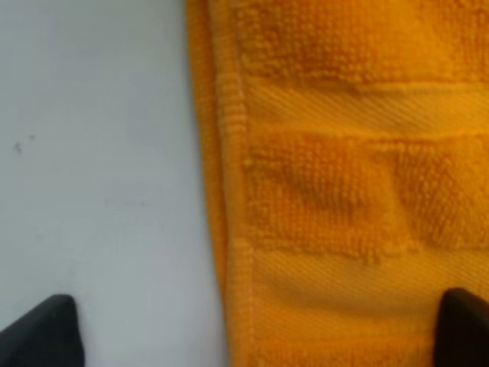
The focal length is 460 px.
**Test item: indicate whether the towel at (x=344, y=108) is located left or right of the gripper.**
right

